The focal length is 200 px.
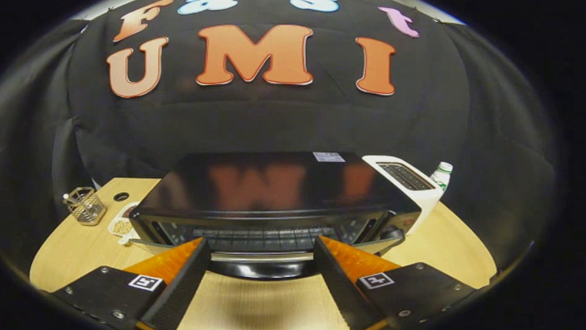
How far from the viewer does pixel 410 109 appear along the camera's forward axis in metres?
0.62

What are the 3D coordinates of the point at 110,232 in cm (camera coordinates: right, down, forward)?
(-43.0, 18.5, 30.7)

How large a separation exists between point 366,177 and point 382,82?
18.44 inches

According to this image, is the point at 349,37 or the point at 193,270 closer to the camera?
the point at 193,270

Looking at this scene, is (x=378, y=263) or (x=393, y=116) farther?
(x=393, y=116)

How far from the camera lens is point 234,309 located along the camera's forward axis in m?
0.22

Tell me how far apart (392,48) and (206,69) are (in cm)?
60.3

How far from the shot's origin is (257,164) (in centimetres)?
30.9

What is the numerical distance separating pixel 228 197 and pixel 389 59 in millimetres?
678

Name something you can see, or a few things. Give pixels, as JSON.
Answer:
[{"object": "wire rack", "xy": [264, 239]}]

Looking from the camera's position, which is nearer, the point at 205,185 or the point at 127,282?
the point at 127,282

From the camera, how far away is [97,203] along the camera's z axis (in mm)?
357

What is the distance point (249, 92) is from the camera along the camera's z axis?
54.0cm

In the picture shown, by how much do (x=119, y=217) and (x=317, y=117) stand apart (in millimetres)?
652

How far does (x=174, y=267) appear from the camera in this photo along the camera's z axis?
0.09 meters

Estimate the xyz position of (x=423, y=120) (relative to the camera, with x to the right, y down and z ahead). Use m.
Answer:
(0.516, -0.200, 0.647)

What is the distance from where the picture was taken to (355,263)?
0.334 ft

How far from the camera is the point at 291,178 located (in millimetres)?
268
